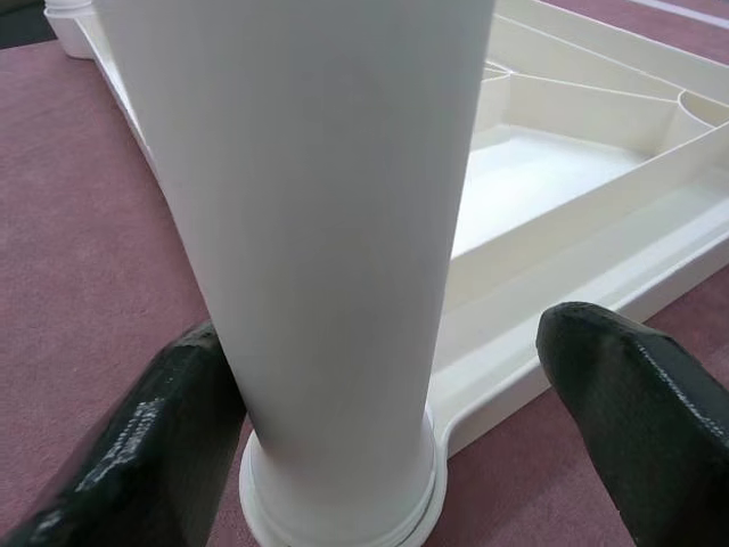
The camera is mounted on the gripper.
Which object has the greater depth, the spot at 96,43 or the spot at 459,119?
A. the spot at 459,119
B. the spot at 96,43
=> B
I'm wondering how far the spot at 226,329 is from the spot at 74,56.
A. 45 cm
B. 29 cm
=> A
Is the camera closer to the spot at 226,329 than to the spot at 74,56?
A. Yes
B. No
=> A
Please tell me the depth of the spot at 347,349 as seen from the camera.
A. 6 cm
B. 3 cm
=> A
